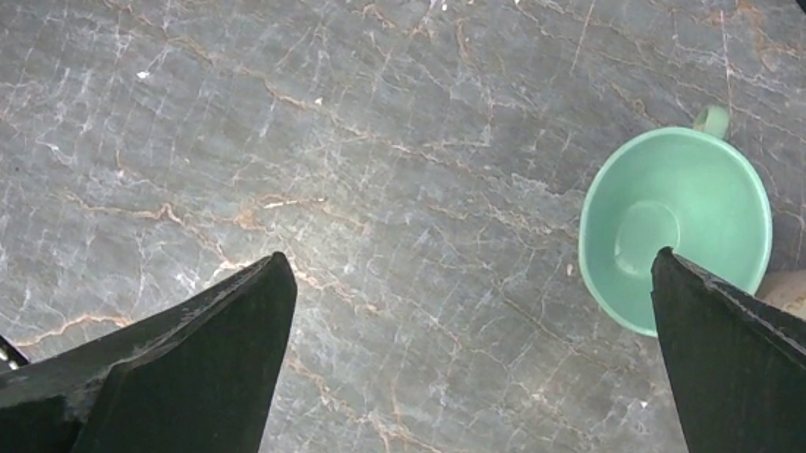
<question>Is the light green mug at a distance of less than 30 centimetres from the tips of the gripper fingers?</question>
<answer>yes</answer>
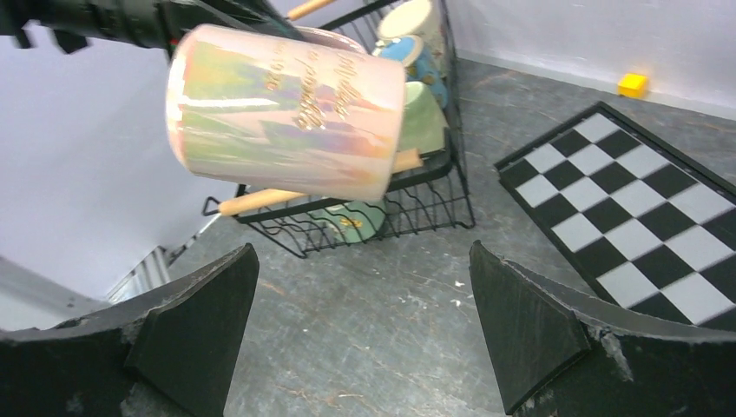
<question>Is the light green cup near 425,123 at a distance of less than 30 centimetres from the tips of the gripper fingers?</question>
<answer>no</answer>
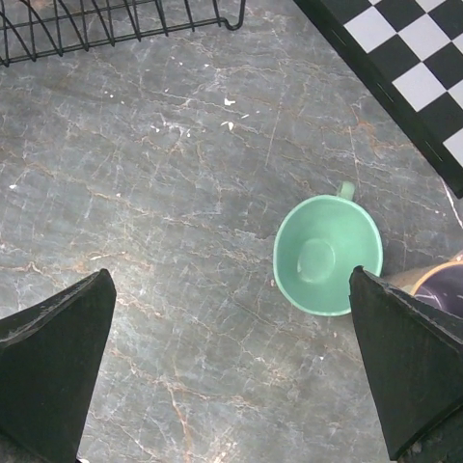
<question>Is the teal cup at a distance of less than 60 centimetres from the tips of the gripper fingers?</question>
<answer>yes</answer>
